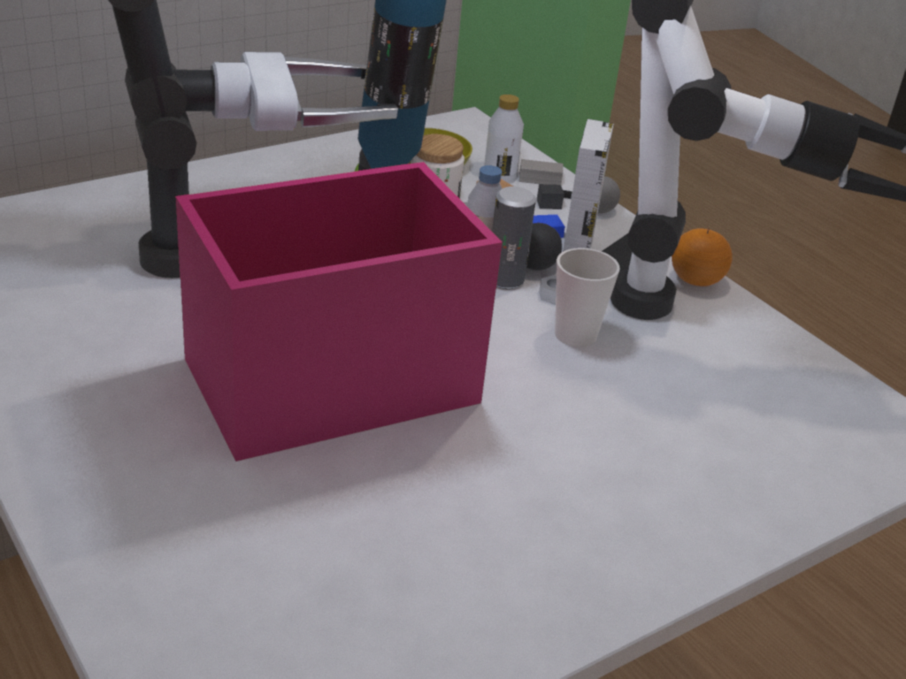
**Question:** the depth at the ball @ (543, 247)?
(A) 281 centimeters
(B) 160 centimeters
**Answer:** (B)

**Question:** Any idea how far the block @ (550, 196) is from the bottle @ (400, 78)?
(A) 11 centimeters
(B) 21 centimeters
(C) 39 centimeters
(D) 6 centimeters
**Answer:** (C)

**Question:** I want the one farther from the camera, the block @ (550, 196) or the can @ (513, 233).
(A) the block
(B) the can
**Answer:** (A)

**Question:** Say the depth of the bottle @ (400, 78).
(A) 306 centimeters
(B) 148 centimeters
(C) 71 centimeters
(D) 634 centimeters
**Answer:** (B)

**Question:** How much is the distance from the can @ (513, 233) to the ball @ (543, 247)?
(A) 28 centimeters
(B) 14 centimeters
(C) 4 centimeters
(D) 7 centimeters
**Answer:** (D)

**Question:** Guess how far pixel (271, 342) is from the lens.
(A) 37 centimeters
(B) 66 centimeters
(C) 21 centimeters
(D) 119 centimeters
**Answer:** (D)

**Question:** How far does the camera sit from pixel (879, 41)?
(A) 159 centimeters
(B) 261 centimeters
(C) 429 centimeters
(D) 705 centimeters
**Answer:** (C)

